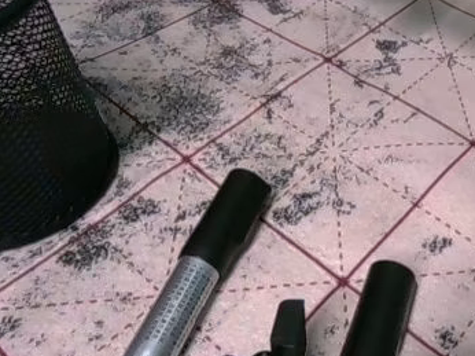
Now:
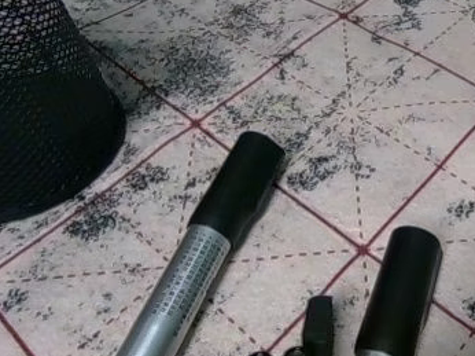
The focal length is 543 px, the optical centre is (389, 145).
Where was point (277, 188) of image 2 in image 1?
[264, 223]
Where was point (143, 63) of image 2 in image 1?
[136, 100]
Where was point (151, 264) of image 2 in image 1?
[142, 293]
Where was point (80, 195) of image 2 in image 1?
[73, 226]
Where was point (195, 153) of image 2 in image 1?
[185, 187]
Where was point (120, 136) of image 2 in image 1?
[113, 170]
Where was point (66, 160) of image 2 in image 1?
[63, 192]
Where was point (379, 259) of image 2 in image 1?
[358, 290]
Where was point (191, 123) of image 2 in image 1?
[182, 158]
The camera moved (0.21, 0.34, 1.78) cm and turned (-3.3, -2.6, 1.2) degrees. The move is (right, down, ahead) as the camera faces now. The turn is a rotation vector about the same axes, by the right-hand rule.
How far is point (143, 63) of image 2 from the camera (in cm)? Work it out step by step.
Same point in image 1: (136, 100)
Lens distortion: small
Corrected for the turn = (136, 100) rotated by (3.3, 2.6, -1.2) degrees = (163, 75)
Shift in x = 163 - 143 = 20 px
Pixels from centre = 163 - 389 = -226 px
Depth = (focal length × move right - pixels from centre × move ahead) / shift = (543 × 0.21 - (-226) × 1.78) / 20 = (114.03 - (-402.28)) / 20 = 516.31 / 20 = 25.8 cm
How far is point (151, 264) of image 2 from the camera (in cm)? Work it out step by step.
Same point in image 1: (142, 293)
Lens distortion: small
Corrected for the turn = (142, 293) rotated by (3.3, 2.6, -1.2) degrees = (177, 262)
Shift in x = 177 - 151 = 26 px
Pixels from centre = 177 - 389 = -212 px
Depth = (focal length × move right - pixels from centre × move ahead) / shift = (543 × 0.21 - (-212) × 1.78) / 26 = (114.03 - (-377.36)) / 26 = 491.39 / 26 = 18.9 cm
